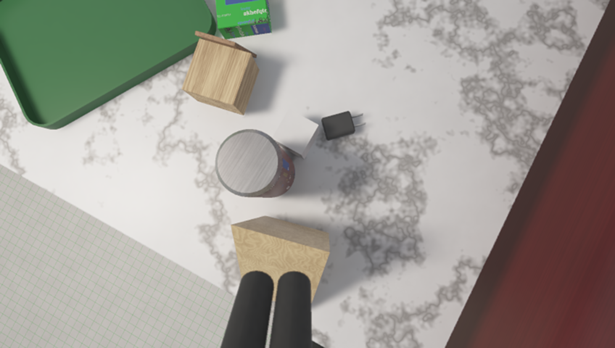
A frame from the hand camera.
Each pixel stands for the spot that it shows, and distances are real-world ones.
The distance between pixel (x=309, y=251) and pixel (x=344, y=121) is 19.2 cm.
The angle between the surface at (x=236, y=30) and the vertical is 0°.
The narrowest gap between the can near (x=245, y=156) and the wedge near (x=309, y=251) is 2.4 cm.
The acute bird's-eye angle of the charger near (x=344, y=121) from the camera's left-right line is 15°.
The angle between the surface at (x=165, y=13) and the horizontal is 0°.
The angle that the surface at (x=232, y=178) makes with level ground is 0°.
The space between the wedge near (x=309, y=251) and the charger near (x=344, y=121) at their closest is 11.7 cm.
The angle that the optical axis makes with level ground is 84°.
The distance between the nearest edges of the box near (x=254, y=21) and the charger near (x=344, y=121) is 14.4 cm.
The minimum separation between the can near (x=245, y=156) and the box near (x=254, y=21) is 16.3 cm.
